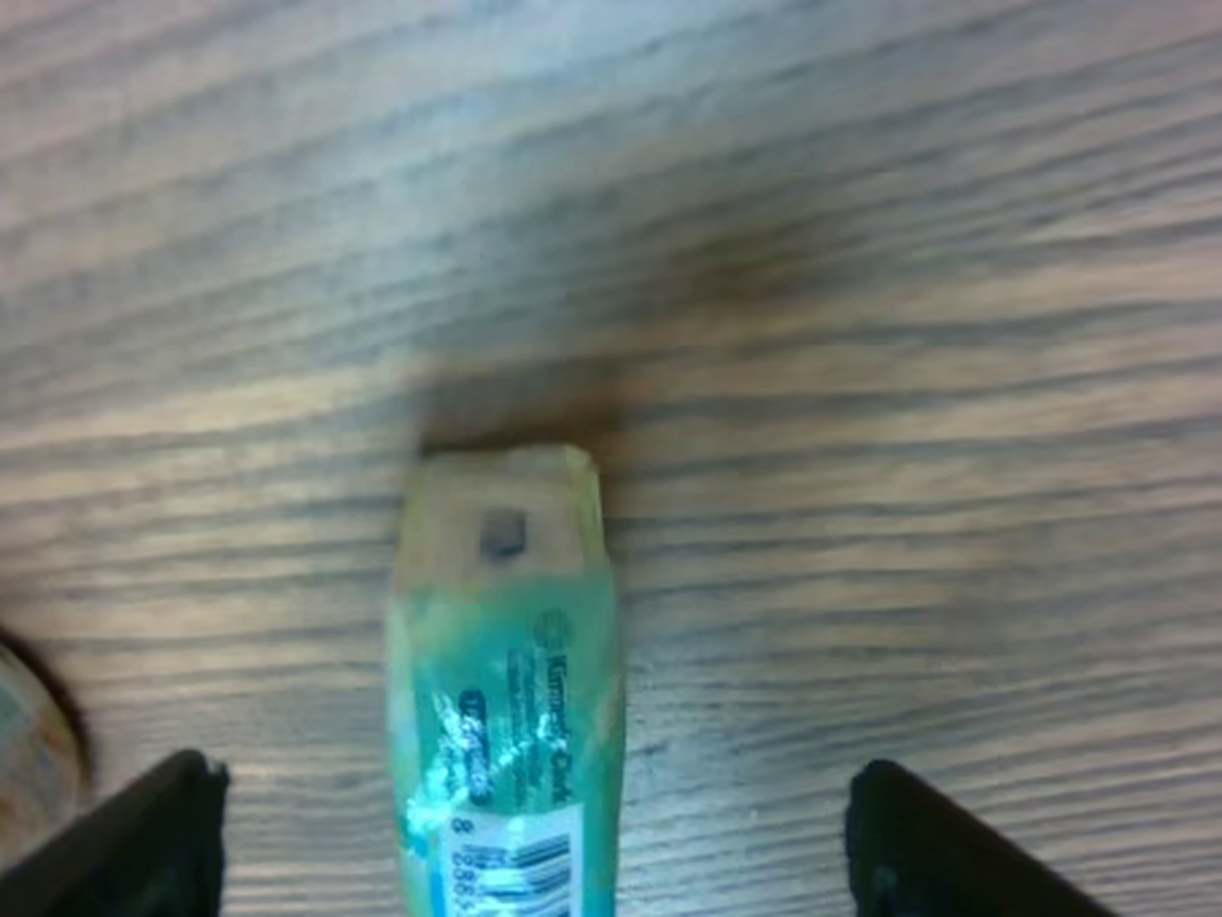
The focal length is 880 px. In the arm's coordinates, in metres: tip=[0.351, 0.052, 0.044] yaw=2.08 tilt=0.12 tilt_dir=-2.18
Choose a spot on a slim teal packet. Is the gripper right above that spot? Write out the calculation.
Slim teal packet: pixel (505, 675)
Where the gripper would land: (556, 802)
Offset right in the picture ≈ -0.005 m
Offset up in the picture ≈ 0.015 m
Picture right, in the arm's axes = (cos(yaw), sin(yaw)) = (cos(2.08), sin(2.08)) = (-0.487, 0.873)
Picture up, in the arm's axes = (-sin(yaw), cos(yaw)) = (-0.873, -0.487)
Move = offset right · picture right + offset up · picture up = -0.005 · (-0.487, 0.873) + 0.015 · (-0.873, -0.487) = (-0.011, -0.012) m
Target = tip + move = (0.351, 0.052) + (-0.011, -0.012) = (0.340, 0.040) m
Length of the move = √((-0.011)² + (-0.012)²) = 0.016 m
Lined up (within 0.02 m)? 0.016 < 0.02, so yes
